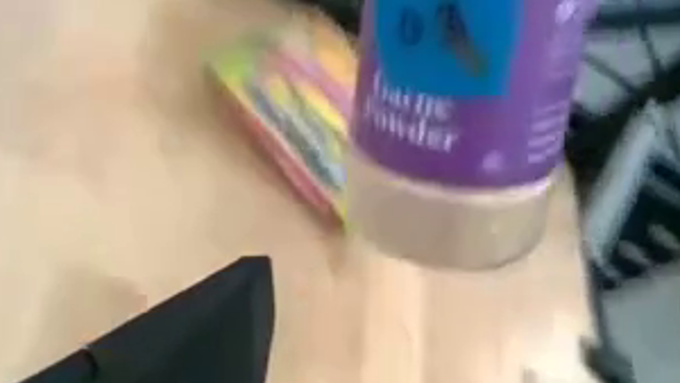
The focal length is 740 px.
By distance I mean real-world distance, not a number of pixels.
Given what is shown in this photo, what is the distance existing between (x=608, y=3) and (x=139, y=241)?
41.6 cm

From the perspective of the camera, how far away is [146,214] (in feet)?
1.418

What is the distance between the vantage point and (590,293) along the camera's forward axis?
638mm

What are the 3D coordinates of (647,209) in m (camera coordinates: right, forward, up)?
(0.337, 0.780, -0.020)

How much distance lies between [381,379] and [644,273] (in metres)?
0.510

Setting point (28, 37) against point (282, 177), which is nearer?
point (28, 37)

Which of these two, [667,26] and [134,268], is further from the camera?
[667,26]

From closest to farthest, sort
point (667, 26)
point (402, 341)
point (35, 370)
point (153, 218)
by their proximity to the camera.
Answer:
1. point (35, 370)
2. point (153, 218)
3. point (402, 341)
4. point (667, 26)

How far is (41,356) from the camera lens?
366 mm

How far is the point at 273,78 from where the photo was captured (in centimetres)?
48.6

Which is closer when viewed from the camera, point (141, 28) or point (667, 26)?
point (141, 28)

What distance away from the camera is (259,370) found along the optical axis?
4.00 inches

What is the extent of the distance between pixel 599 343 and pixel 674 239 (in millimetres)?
271

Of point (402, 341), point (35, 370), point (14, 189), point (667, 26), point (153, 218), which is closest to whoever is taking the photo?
point (35, 370)

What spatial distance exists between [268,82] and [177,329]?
41.1cm

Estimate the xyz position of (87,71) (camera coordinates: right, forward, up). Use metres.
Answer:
(-0.151, 0.455, 0.073)

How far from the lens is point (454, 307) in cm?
53.4

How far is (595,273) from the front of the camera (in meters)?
0.657

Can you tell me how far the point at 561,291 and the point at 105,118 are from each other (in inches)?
15.28

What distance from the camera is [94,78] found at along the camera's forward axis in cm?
45.5

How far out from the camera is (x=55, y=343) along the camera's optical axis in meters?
0.372

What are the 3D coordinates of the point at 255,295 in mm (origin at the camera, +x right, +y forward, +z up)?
(-11, 98, -13)

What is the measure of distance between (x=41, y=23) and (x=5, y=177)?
4.30 inches
